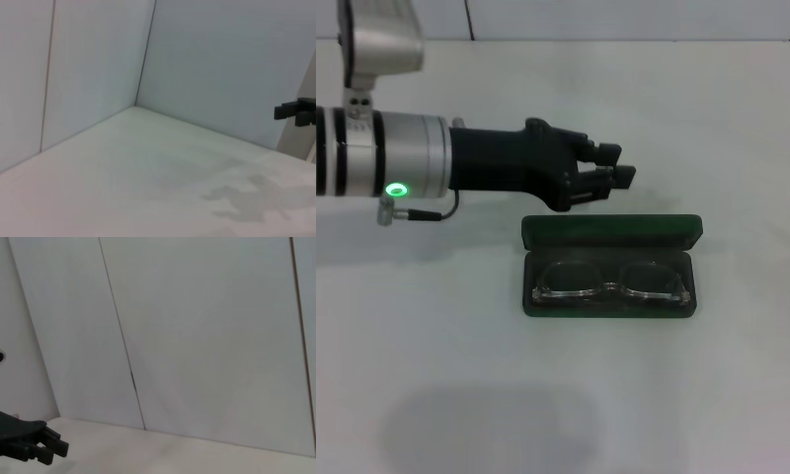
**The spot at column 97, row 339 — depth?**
77.5 cm

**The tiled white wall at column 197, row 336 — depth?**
57.8 cm

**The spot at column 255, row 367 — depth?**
52.6 cm

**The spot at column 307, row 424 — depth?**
50.0 cm

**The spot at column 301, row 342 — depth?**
46.7 cm

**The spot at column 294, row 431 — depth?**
51.7 cm

